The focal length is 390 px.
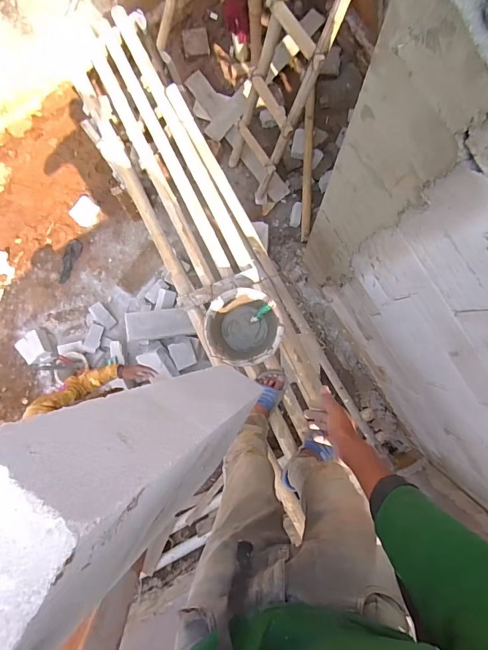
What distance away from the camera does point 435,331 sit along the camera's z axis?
1.121 m

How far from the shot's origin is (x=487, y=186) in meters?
0.598

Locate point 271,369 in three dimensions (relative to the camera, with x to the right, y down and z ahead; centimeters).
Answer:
(9.8, 15.8, 137.9)

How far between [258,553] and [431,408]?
132.2 cm

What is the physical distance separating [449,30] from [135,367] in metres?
1.661

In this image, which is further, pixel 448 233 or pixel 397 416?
pixel 397 416

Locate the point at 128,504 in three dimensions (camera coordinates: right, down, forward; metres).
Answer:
(-0.081, 0.126, 0.271)

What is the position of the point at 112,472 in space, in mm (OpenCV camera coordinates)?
(-95, 107, 280)

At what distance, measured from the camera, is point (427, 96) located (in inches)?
23.03

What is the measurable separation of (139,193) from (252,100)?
4.484 ft

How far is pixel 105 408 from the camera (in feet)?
1.166

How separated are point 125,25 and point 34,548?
1780 mm

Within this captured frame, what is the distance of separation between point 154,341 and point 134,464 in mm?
2512

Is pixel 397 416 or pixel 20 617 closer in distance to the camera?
pixel 20 617

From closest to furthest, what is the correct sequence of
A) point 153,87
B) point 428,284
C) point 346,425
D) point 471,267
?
point 346,425 → point 471,267 → point 428,284 → point 153,87

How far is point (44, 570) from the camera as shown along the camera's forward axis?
218 mm

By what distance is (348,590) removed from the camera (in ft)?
1.791

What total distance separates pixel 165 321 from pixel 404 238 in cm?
192.3

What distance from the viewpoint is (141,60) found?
1.411 m

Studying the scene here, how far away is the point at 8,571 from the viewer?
0.222 metres

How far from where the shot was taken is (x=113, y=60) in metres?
1.451

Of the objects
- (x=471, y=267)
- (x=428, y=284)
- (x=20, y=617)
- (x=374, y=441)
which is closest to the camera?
(x=20, y=617)
